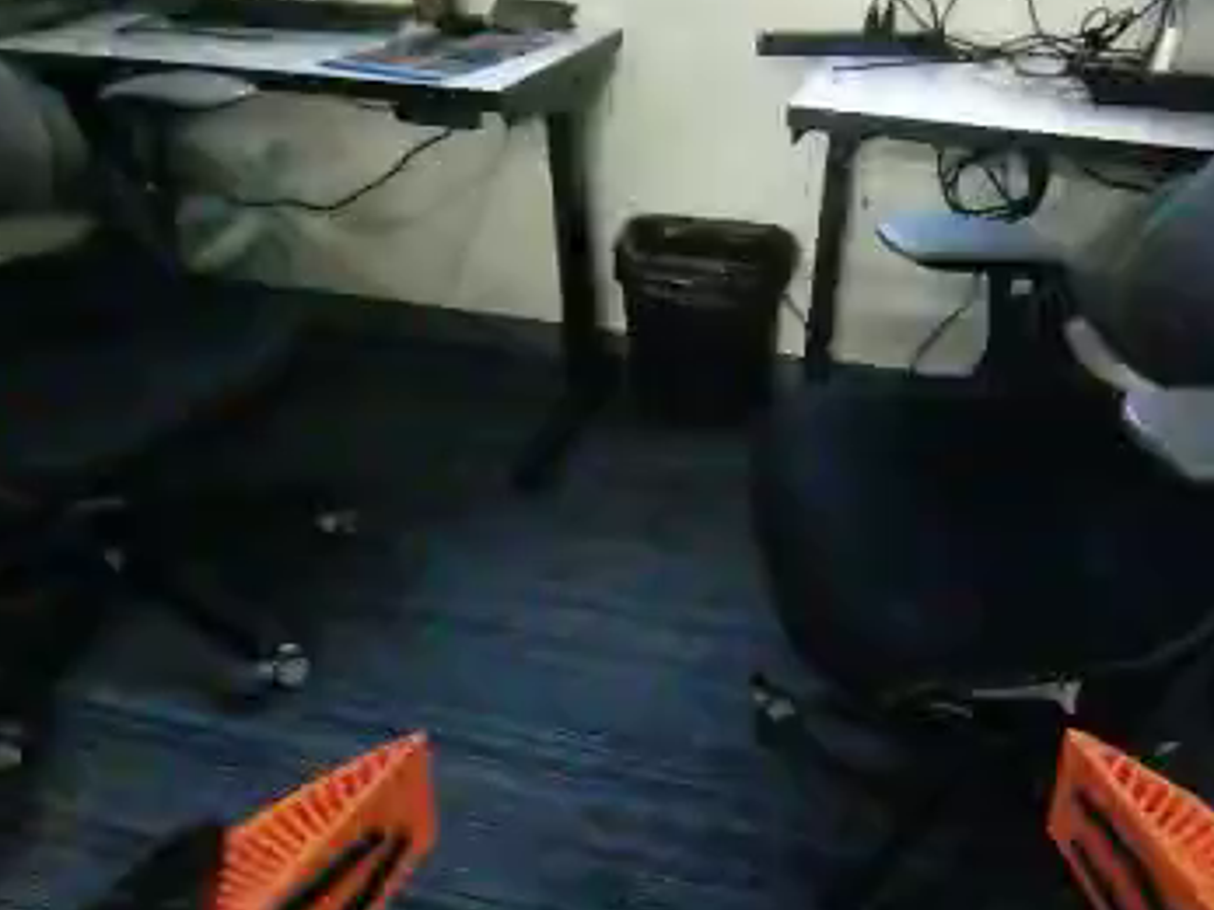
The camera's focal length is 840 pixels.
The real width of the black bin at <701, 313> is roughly 32.6 centimetres.
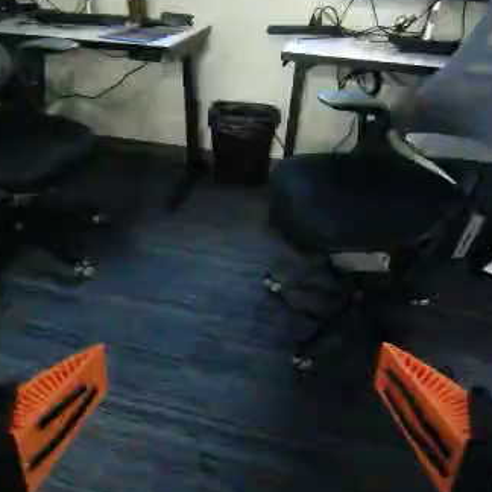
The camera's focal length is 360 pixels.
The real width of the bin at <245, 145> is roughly 32.1 centimetres.
